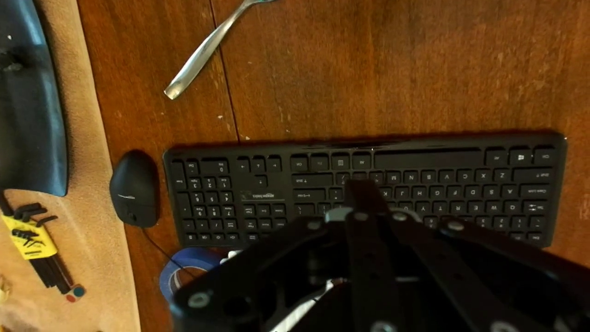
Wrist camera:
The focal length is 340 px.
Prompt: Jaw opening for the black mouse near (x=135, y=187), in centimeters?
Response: 5.9 centimeters

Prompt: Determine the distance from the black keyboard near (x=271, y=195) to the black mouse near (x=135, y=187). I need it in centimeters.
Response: 17.0 centimeters

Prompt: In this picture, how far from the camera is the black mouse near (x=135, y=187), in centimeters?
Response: 42.0 centimeters

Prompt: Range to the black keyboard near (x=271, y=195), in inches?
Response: 16.3 inches

